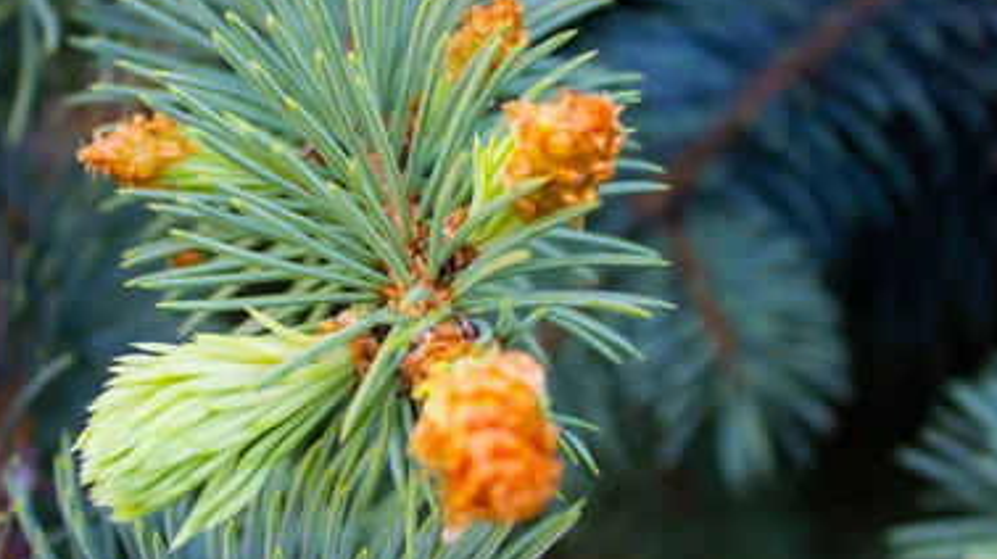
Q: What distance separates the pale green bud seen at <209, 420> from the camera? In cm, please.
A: 22.7 cm
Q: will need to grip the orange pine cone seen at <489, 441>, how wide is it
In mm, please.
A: 17 mm
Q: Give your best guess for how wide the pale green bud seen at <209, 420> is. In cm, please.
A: 2.0 cm
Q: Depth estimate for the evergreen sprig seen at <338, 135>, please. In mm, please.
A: 238 mm
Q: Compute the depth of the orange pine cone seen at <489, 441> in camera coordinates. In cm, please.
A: 20.4 cm
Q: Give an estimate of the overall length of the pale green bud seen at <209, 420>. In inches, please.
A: 1.3 in
